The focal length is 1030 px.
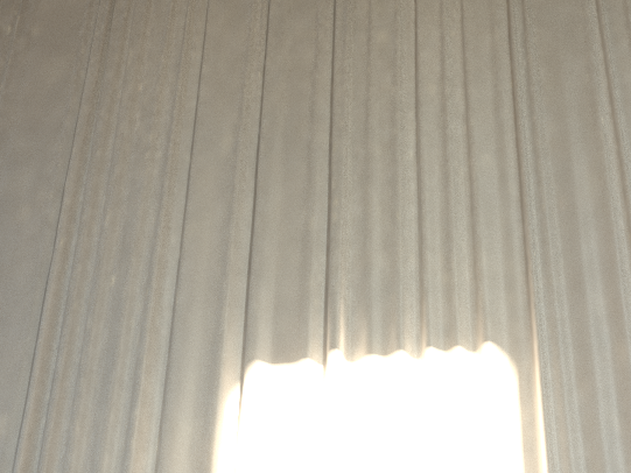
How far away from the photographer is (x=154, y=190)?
807 centimetres

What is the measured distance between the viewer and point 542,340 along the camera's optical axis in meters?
6.48

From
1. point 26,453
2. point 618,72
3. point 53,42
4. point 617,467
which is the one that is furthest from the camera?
point 53,42

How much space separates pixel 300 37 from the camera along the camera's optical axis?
28.0 ft

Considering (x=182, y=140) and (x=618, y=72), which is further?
(x=182, y=140)

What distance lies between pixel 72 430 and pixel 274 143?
8.52 feet

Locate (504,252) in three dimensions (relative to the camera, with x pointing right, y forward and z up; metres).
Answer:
(1.30, 7.00, -0.11)

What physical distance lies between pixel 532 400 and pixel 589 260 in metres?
1.08

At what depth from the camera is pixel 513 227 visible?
708 cm

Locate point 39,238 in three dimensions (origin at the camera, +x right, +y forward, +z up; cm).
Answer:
(-209, 804, -3)

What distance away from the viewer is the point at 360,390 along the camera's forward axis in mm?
6683

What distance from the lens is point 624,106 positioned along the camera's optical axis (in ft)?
24.3

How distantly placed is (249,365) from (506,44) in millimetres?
3215

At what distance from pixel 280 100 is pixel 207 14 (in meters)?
1.29

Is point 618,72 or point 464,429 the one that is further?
point 618,72

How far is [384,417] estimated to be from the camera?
653cm

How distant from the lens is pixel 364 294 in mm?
7059

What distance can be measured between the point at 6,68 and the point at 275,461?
4556 millimetres

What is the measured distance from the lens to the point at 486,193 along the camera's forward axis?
286 inches

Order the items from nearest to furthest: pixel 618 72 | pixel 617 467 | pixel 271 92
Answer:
pixel 617 467 < pixel 618 72 < pixel 271 92

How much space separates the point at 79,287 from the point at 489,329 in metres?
3.04

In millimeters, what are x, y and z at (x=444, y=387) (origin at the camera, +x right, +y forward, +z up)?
(837, 6543, -976)
